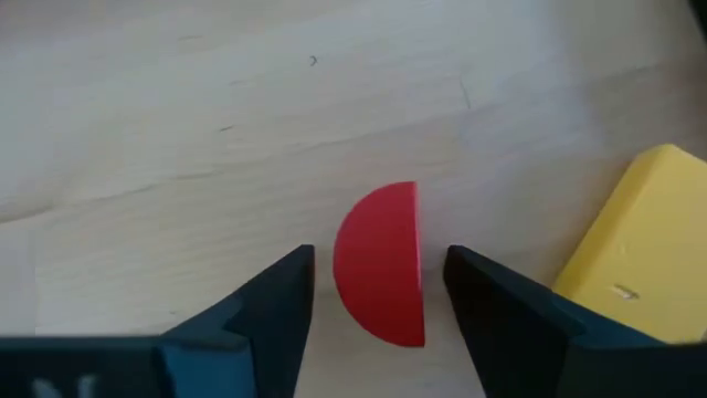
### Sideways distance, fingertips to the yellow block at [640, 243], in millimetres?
Right by 62mm.

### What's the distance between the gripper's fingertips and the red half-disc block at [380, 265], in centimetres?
About 2.4cm.

